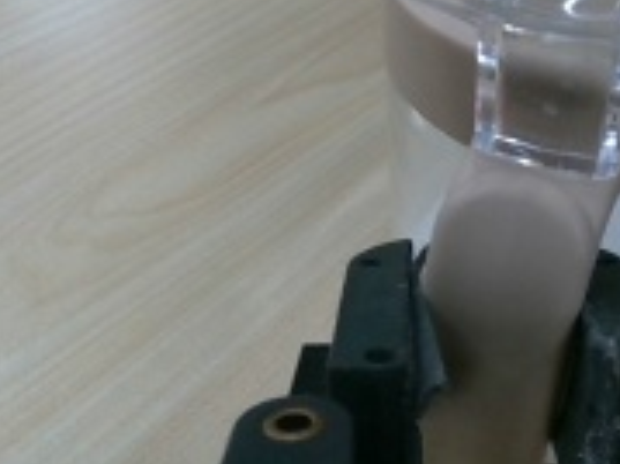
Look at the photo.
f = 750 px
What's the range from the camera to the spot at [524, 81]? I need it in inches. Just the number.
2.7

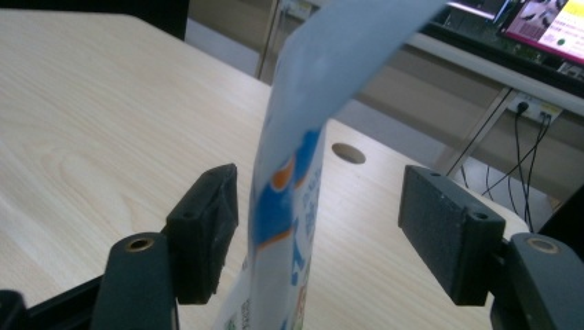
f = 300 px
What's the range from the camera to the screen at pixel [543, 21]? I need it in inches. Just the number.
34.6

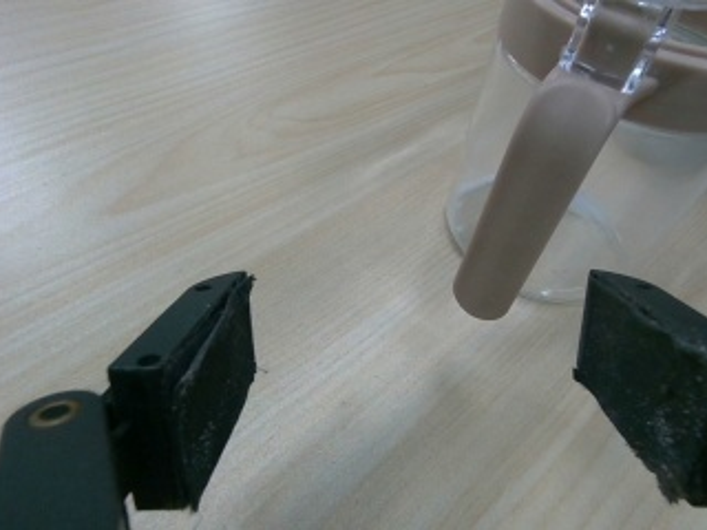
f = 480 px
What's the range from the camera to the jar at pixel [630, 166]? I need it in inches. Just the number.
5.0

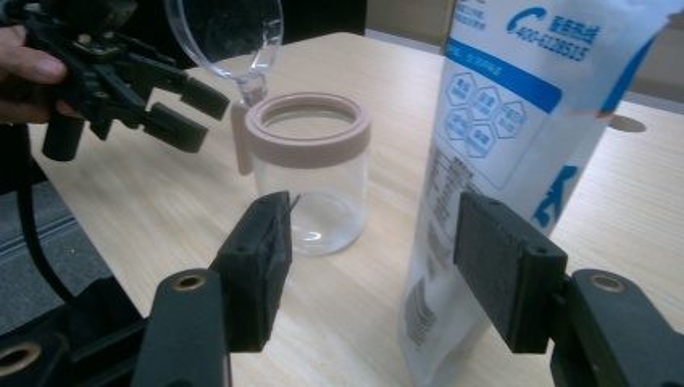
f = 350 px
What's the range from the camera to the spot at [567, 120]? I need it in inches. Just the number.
3.8

